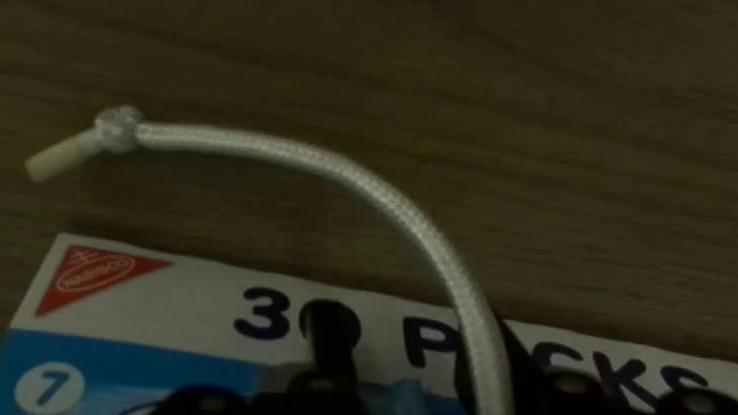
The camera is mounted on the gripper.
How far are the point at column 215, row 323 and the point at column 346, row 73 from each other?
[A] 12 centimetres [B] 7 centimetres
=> [B]
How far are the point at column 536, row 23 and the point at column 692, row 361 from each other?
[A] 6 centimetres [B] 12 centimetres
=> [B]
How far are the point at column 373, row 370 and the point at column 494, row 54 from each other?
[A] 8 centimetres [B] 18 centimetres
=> [A]
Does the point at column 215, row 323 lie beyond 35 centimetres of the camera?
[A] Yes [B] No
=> [B]
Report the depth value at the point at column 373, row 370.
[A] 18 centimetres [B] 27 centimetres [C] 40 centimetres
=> [A]
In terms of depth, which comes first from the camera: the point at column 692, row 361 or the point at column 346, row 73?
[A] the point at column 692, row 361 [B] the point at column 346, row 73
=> [B]
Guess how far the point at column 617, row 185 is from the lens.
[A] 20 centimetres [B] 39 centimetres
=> [A]
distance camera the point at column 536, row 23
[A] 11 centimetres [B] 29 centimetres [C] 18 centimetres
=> [C]
